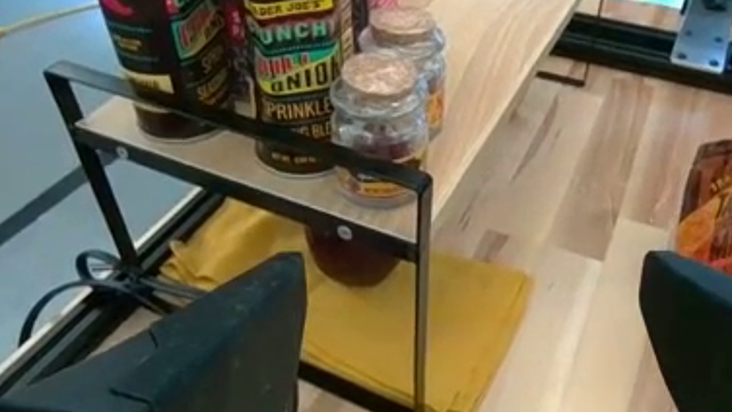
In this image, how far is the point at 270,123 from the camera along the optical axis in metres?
0.29

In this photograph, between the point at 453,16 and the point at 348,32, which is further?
the point at 453,16

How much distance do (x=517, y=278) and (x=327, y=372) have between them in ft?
0.46

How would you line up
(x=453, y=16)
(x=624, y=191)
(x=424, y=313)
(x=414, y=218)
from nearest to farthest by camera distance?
(x=414, y=218) → (x=424, y=313) → (x=453, y=16) → (x=624, y=191)

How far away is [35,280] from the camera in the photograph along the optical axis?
4.938 ft

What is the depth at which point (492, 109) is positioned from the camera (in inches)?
13.00

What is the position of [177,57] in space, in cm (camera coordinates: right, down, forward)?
(-8.5, -6.7, 28.7)

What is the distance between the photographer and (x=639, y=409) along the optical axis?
14.14 inches

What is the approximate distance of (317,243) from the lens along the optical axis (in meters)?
0.40

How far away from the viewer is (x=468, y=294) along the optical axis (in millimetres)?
417

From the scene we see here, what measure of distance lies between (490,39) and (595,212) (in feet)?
0.58

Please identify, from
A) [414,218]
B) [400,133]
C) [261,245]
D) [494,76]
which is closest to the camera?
[400,133]

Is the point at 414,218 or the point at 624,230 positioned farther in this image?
the point at 624,230

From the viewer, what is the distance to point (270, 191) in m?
0.29

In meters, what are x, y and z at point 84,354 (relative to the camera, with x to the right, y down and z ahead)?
(-0.174, 0.092, 0.404)

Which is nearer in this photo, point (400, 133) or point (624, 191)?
point (400, 133)

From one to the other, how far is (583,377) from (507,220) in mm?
139

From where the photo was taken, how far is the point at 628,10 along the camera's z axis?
71.2 centimetres

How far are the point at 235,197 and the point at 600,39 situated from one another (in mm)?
502

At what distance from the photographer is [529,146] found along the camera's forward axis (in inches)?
21.36

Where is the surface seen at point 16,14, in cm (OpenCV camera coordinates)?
(-137.3, -75.5, 251.7)

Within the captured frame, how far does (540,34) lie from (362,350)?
22.9 centimetres

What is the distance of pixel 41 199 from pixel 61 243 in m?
0.20
